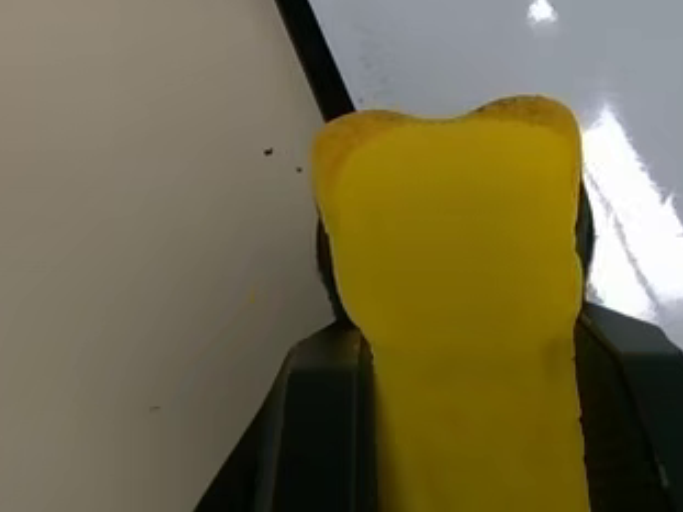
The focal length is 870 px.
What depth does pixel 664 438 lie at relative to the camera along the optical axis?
6.8 centimetres

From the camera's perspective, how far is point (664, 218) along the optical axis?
11.3 centimetres

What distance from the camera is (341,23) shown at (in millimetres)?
126

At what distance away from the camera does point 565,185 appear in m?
0.090

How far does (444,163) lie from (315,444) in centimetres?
3.5

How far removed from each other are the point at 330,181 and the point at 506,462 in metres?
0.034

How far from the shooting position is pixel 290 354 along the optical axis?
8.7 centimetres

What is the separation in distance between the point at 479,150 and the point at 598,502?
3.7 cm

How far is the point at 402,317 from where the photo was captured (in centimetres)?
8.9

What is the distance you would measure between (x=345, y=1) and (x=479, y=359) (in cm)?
6.3

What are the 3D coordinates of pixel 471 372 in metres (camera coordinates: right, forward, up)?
(0.013, 0.087, -0.012)

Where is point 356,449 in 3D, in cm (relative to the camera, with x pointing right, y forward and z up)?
(0.1, 7.2, -1.6)

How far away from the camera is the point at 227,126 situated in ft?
0.395

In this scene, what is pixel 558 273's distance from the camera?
0.291 feet

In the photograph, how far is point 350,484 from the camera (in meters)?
0.068

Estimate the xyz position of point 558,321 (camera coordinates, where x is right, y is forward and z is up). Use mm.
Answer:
(22, 88, -7)

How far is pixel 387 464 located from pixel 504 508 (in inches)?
0.48
